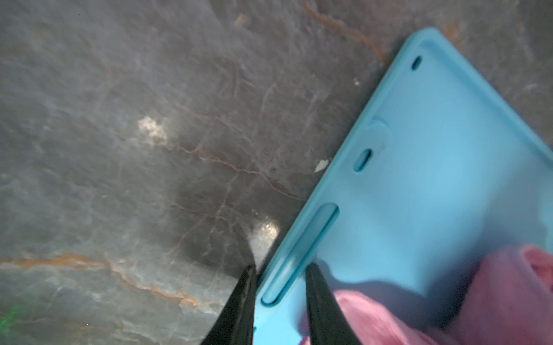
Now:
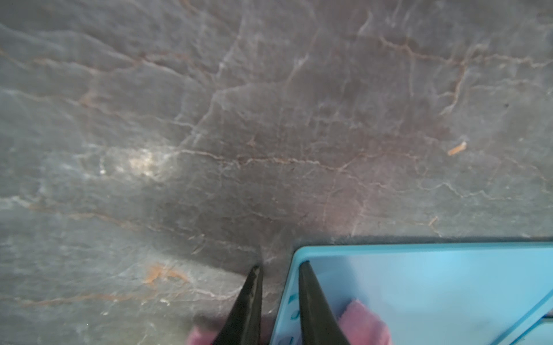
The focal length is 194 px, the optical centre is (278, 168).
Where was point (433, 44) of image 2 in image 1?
out of view
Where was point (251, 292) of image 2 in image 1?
on the gripper
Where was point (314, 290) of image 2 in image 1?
on the gripper
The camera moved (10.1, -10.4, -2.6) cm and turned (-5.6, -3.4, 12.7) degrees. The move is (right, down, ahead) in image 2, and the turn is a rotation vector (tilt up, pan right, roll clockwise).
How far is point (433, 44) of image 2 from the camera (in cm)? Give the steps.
Same point in image 1: out of view, so can't triangulate
Depth by eye ~ 6.4 cm
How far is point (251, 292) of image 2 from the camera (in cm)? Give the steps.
Same point in image 1: it moves with the camera, so can't triangulate
Depth by eye ~ 7.5 cm
